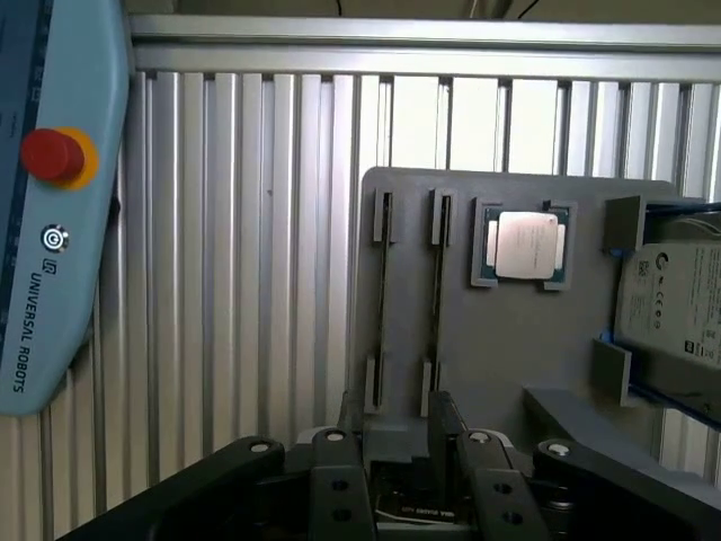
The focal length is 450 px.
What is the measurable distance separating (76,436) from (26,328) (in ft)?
0.314

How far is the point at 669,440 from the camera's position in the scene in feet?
1.014

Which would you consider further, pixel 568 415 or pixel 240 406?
pixel 240 406

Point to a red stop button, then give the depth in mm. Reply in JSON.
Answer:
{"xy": [50, 154], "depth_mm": 250}

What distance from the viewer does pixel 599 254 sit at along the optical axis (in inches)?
11.57

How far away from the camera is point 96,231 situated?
275mm

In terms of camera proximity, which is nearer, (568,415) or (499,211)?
(568,415)

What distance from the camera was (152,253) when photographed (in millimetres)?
313

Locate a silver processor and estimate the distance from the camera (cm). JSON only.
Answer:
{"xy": [524, 245], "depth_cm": 28.2}

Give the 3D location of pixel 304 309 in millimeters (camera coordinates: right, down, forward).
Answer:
(-38, 23, 311)

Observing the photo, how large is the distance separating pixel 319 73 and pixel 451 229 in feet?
0.460

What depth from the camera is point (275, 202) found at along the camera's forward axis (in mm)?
307

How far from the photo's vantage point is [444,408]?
13.4 centimetres

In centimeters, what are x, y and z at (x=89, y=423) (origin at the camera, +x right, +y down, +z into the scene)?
(-19.7, 10.7, 32.0)

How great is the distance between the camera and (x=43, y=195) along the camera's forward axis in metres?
0.268

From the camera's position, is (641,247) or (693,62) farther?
(693,62)

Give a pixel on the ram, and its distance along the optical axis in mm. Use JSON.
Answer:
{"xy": [436, 289], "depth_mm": 296}

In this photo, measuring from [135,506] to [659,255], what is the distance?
0.913 ft

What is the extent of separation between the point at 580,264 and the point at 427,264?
0.102 meters

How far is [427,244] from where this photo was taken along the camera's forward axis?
0.296 meters
